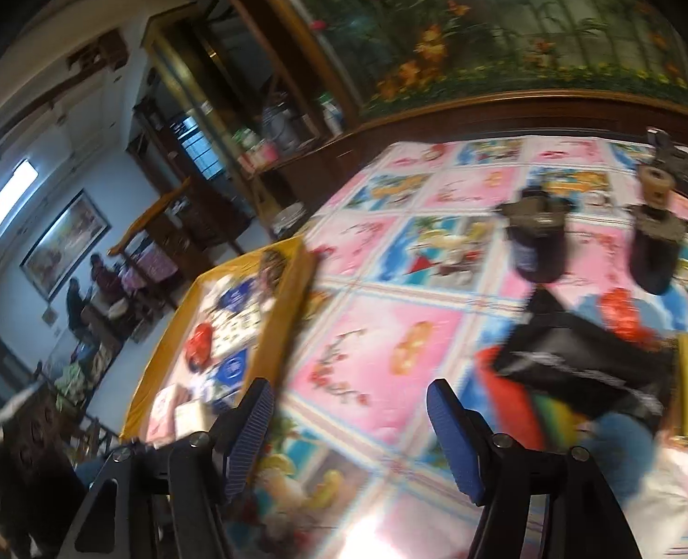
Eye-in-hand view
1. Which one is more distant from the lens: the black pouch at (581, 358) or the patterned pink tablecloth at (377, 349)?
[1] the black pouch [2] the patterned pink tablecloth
[2] the patterned pink tablecloth
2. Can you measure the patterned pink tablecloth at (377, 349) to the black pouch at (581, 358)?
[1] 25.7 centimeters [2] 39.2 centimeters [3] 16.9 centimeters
[3] 16.9 centimeters
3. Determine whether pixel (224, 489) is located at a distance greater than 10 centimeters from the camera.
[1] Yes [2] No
[2] No
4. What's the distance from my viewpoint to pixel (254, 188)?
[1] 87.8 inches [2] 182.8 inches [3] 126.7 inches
[1] 87.8 inches
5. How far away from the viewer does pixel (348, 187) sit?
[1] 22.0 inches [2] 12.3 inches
[1] 22.0 inches
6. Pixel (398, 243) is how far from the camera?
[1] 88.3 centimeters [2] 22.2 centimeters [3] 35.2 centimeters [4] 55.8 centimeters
[3] 35.2 centimeters
